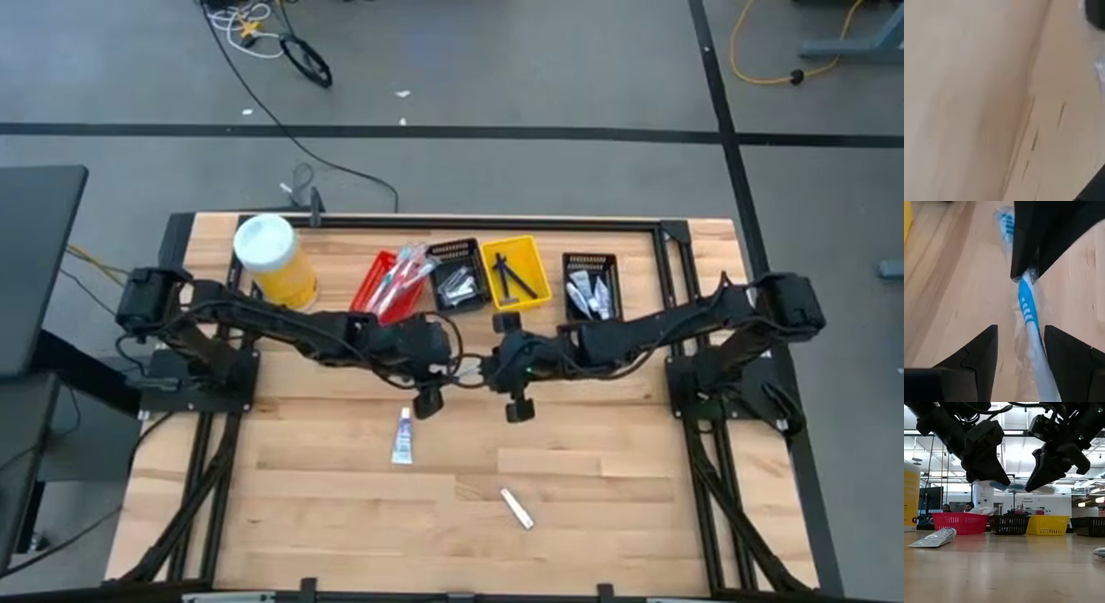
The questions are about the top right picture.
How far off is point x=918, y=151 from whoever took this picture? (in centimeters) Approximately 20.0 cm
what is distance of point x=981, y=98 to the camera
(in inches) Approximately 8.3 in
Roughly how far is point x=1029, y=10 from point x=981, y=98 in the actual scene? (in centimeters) Approximately 6.1 cm
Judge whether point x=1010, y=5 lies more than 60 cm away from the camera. No
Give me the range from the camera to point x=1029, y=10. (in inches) Approximately 9.1 in
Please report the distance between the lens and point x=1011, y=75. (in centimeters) Approximately 21.6 cm
